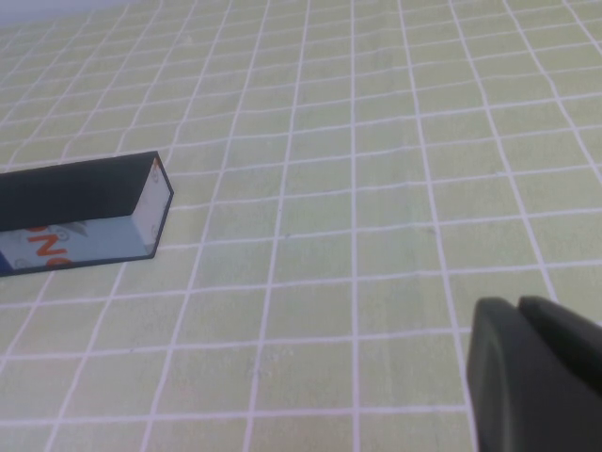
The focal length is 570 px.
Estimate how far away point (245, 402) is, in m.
0.278
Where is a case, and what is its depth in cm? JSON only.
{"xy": [80, 212], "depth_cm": 34.5}
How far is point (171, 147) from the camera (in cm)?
48.3
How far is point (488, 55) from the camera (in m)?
0.510
